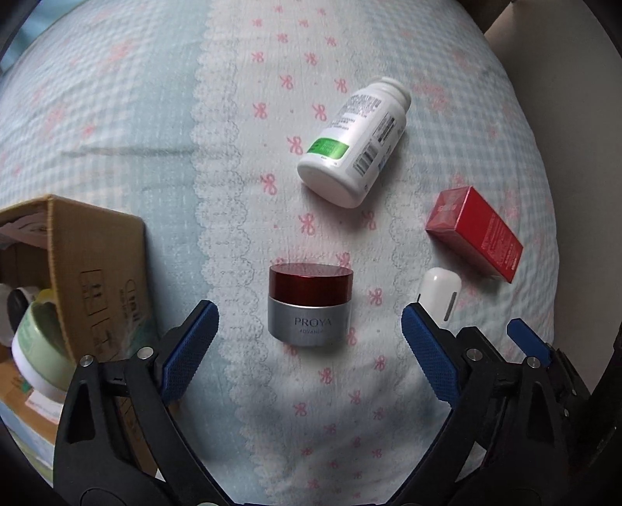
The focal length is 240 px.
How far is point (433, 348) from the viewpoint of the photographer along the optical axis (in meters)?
0.075

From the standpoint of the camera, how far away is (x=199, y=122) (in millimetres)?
153

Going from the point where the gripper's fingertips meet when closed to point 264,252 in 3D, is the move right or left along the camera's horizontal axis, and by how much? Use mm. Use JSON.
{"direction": "left", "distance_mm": 32}

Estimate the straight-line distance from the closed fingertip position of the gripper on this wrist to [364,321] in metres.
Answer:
0.065

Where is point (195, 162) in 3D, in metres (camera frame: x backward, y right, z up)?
(-0.154, -0.084, 0.055)

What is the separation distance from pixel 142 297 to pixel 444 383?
18.0 cm

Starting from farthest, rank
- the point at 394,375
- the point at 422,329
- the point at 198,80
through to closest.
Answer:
the point at 394,375 → the point at 198,80 → the point at 422,329

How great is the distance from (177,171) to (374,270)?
0.542 ft

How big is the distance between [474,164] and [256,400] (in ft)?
0.972

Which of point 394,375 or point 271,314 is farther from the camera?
point 394,375

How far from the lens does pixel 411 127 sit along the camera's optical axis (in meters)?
0.186

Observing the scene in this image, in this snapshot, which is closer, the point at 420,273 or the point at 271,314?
the point at 271,314

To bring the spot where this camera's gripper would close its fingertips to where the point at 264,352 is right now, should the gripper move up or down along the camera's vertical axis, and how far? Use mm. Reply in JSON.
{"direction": "down", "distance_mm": 49}

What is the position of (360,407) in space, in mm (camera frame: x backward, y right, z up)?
(-167, 43, -147)

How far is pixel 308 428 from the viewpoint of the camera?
15.8 cm

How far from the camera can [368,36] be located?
18.3 centimetres

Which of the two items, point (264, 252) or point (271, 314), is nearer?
point (271, 314)

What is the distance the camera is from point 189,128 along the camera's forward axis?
152 mm

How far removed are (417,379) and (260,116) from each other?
0.855 feet

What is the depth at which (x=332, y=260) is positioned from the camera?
17.0 cm

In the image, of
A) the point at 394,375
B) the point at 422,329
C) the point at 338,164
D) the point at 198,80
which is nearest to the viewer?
the point at 422,329

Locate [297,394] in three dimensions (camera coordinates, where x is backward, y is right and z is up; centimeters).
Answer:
(-16.0, -1.0, -12.3)

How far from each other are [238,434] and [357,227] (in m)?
0.203

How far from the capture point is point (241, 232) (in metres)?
0.160

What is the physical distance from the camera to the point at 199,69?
0.152 m

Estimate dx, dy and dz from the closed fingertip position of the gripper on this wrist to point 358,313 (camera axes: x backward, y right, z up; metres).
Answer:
(-0.041, 0.036, -0.022)

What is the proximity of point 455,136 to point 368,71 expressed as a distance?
10.7 cm
